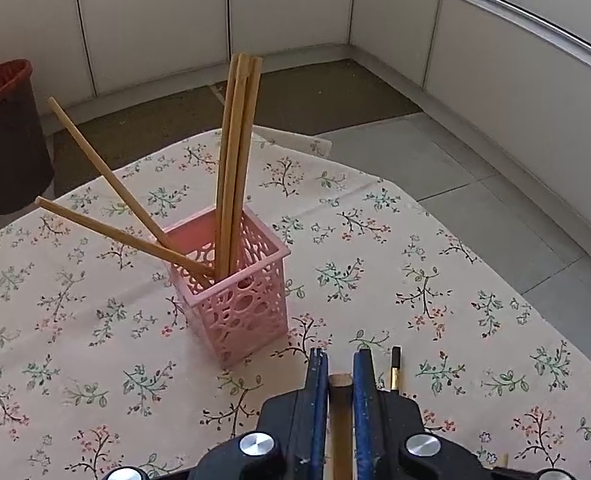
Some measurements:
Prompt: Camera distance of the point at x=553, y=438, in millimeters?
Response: 279mm

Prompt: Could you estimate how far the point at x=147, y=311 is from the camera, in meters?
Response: 0.377m

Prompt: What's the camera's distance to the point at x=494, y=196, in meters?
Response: 0.900m

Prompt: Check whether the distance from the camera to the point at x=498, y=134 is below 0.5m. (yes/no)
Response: No

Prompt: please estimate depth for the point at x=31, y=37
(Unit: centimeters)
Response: 85.0cm

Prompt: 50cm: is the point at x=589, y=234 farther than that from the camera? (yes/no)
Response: Yes

